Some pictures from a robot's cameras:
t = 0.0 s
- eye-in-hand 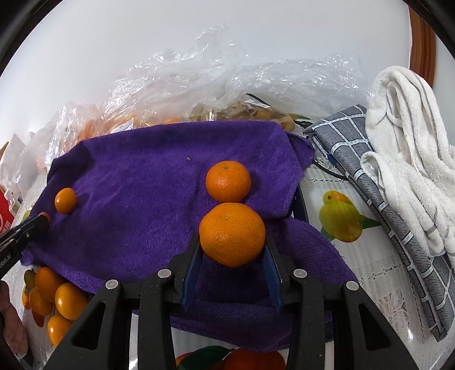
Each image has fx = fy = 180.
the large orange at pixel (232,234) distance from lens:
9 cm
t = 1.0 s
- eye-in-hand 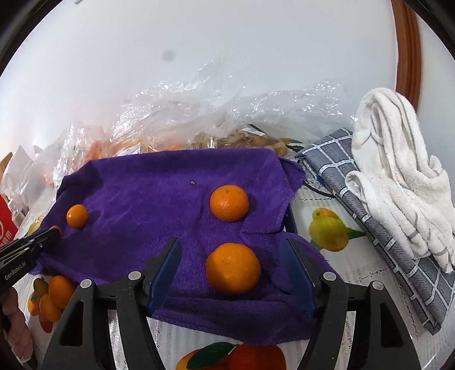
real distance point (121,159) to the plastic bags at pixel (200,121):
14 cm
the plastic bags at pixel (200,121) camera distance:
26 cm
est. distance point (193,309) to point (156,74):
38 cm
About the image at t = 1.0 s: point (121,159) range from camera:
26 cm
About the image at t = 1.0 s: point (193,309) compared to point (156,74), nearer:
point (193,309)
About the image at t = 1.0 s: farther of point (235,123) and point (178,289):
point (235,123)
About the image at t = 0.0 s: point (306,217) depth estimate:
12 cm
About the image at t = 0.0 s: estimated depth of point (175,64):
23 cm
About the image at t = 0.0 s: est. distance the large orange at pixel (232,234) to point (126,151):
22 cm
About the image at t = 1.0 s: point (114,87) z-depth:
29 cm
